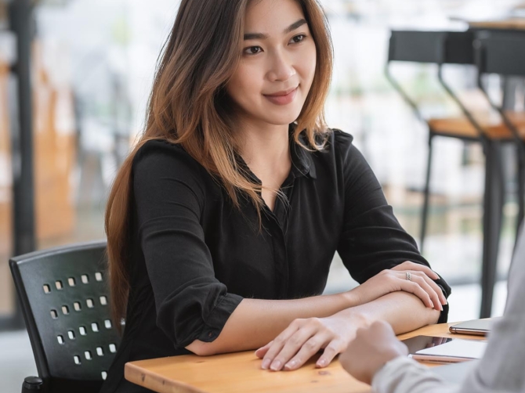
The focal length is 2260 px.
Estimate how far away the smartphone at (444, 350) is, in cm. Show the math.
Opposite edges: (402, 341), (485, 346)
True size across the view ≈ 10.2 cm
Apparent size = √((485 - 402)² + (346 - 341)²) = 83 px
Distance = focal length · true size / apparent size = 2260 · 10.2 / 83 = 277.7 cm
